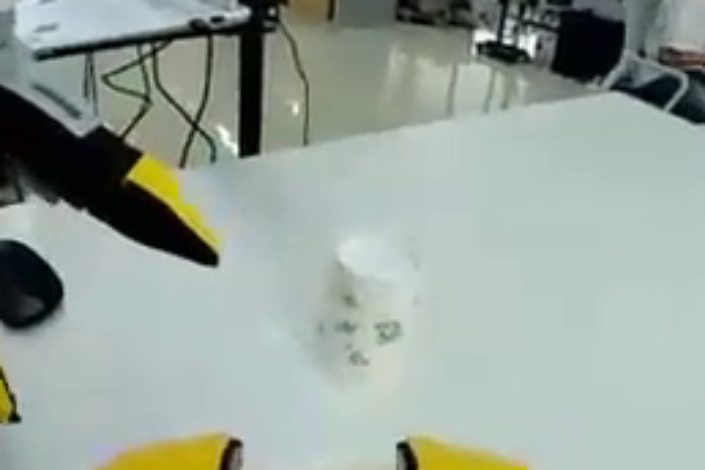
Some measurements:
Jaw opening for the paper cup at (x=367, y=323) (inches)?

Approximately 2.2in.

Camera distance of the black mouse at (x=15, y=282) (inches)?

Approximately 15.4in.

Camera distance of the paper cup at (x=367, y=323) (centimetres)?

Approximately 32.7cm.

